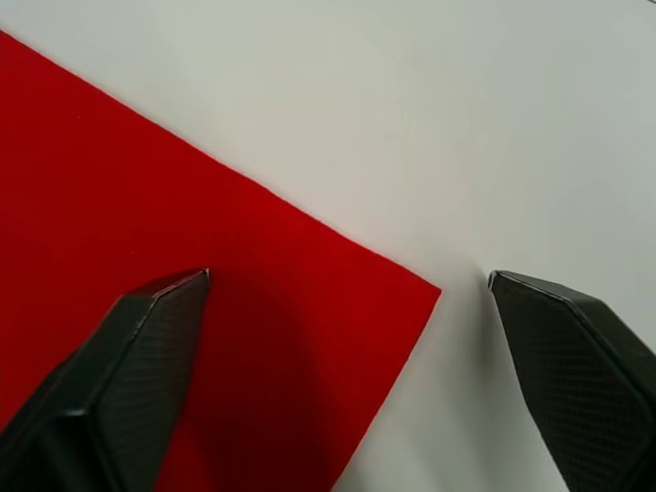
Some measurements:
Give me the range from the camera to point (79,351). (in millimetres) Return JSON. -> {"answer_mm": 61}
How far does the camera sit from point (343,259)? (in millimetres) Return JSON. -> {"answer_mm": 107}
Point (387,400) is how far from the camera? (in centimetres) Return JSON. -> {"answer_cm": 9.8}
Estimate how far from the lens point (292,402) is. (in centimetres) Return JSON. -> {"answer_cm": 9.7}
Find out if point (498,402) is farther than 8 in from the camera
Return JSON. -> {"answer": false}
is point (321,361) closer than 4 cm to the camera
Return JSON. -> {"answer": false}
